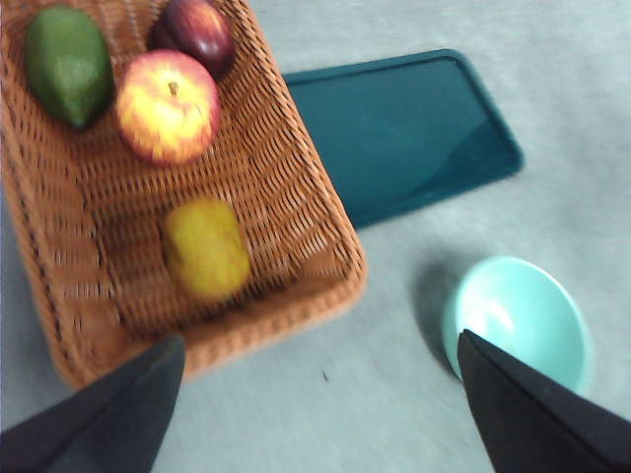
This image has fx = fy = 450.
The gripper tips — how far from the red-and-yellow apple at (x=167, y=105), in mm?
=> About 227 mm.
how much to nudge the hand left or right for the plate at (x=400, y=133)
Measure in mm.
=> Close to 76 mm right.
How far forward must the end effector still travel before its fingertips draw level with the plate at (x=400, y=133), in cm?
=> 35.0 cm forward.
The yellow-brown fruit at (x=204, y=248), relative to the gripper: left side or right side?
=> Confirmed: left.
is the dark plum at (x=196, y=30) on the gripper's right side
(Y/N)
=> N
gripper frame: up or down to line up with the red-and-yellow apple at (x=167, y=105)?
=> You'd move up.
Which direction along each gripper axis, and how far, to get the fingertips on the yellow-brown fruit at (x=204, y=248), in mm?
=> You'd move 77 mm left, 36 mm down and 161 mm forward.
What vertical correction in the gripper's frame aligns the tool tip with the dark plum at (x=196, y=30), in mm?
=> Move 97 mm up.
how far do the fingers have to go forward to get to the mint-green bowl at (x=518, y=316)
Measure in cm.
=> Looks like 25.2 cm.
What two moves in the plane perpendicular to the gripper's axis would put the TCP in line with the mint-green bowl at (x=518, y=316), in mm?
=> You'd move 175 mm right and 139 mm down.
